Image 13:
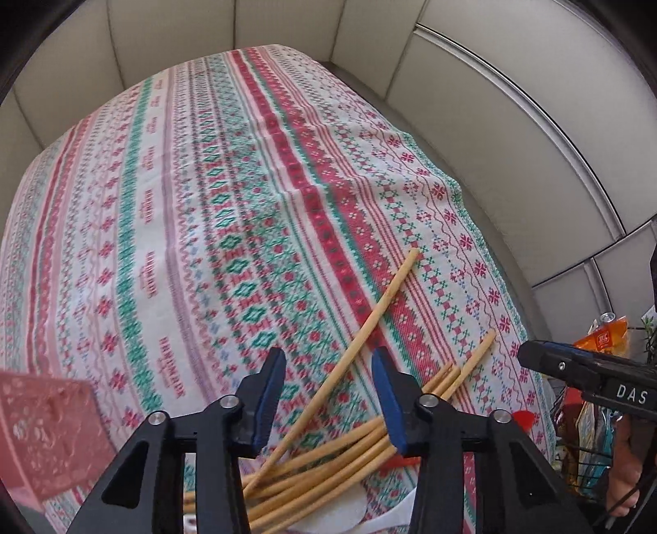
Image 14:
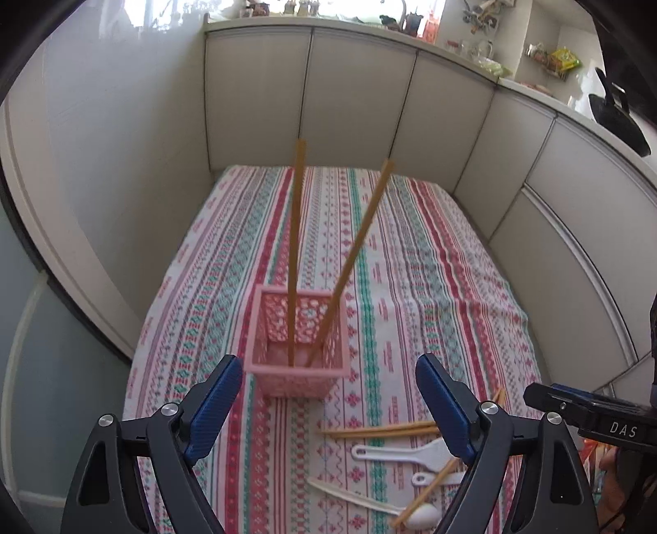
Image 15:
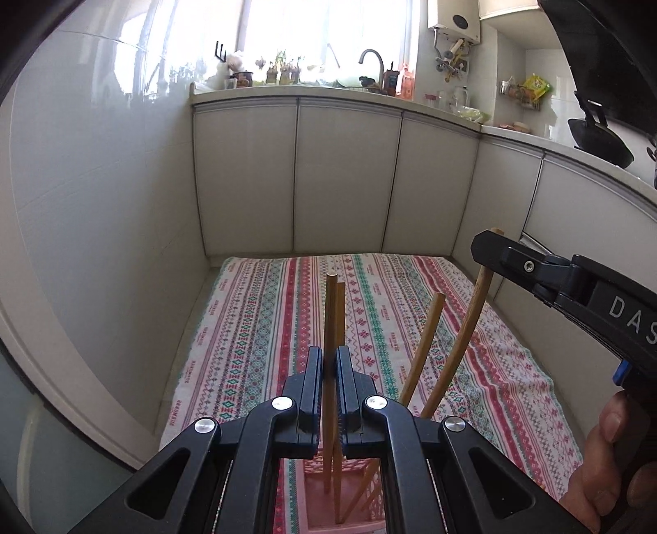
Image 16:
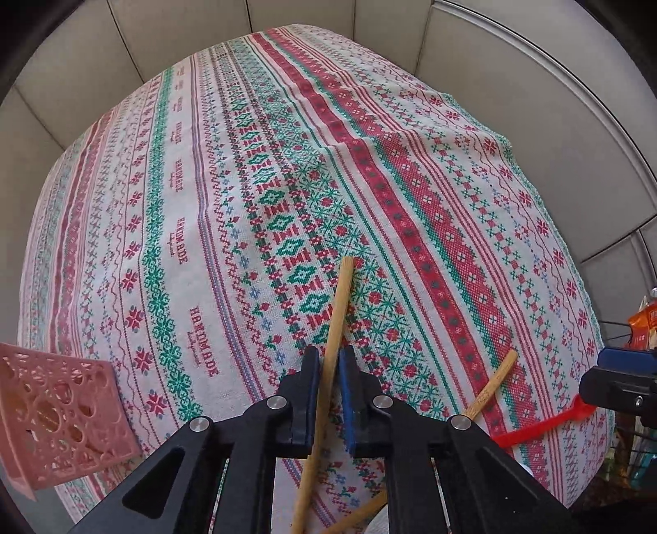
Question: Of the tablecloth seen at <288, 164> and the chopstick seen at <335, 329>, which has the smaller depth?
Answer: the chopstick

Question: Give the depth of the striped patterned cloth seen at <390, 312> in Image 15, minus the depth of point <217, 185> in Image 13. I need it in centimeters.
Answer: 26.9 cm

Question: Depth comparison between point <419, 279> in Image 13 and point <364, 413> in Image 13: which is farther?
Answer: point <419, 279> in Image 13

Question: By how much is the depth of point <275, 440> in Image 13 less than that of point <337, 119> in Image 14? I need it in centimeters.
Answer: 71.6 cm

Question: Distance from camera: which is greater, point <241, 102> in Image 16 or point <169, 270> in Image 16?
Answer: point <241, 102> in Image 16

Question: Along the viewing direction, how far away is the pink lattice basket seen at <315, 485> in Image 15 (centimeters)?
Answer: 20.8 cm

